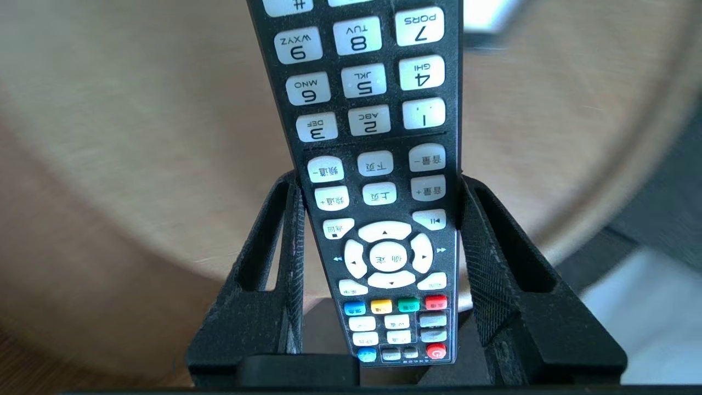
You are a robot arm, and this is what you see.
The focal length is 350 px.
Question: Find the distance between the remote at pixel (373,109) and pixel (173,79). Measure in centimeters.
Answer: 14.4 centimeters

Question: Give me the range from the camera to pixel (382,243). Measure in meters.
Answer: 0.113 meters

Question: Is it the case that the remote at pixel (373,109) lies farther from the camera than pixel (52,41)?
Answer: nope

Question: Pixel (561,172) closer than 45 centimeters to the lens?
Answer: yep

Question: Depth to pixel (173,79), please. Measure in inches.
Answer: 7.4 inches

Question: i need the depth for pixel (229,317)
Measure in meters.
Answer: 0.069 meters

